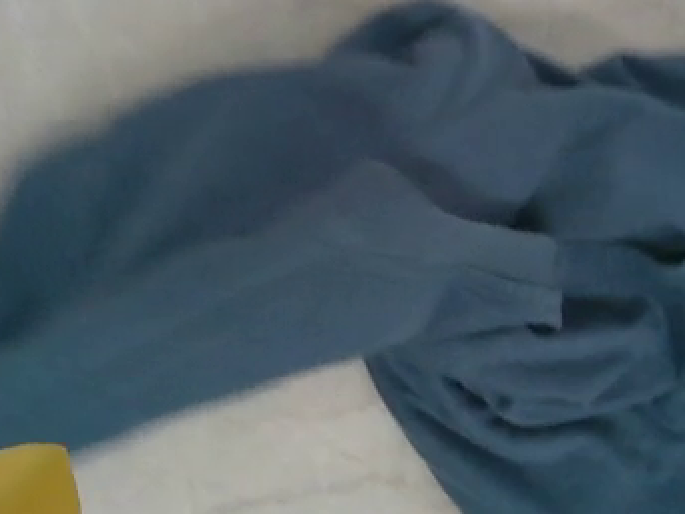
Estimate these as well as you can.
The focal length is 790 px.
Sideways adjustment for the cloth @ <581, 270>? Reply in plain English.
Roughly 0.073 m to the right for the cloth @ <581, 270>.

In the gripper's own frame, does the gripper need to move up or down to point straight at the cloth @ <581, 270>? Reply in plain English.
For pointing at the cloth @ <581, 270>, the required vertical shift in the gripper frame is down.

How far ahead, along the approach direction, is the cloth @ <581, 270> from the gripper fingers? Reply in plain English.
Still 0.188 m.

